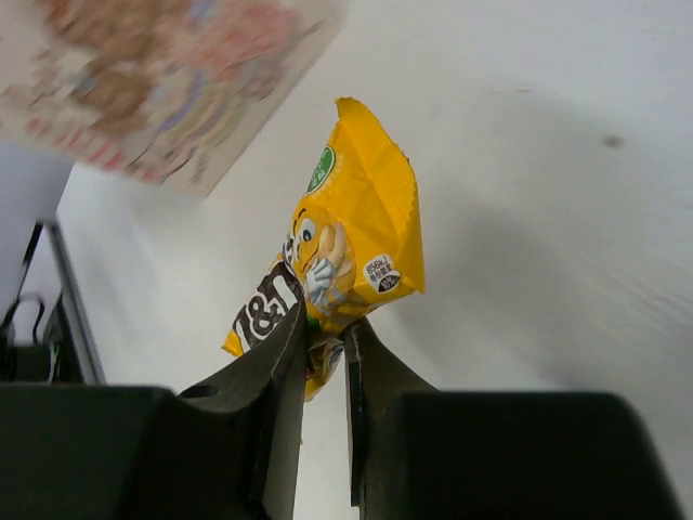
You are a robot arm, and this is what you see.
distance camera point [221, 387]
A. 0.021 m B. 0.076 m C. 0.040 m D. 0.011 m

B. 0.076 m

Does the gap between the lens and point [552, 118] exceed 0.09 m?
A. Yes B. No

A. Yes

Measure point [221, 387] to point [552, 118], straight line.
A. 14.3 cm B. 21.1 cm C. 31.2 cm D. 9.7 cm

B. 21.1 cm

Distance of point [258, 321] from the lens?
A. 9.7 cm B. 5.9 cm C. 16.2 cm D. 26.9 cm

C. 16.2 cm

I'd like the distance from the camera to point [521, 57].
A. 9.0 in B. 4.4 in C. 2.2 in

A. 9.0 in

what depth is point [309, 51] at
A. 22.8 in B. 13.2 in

B. 13.2 in

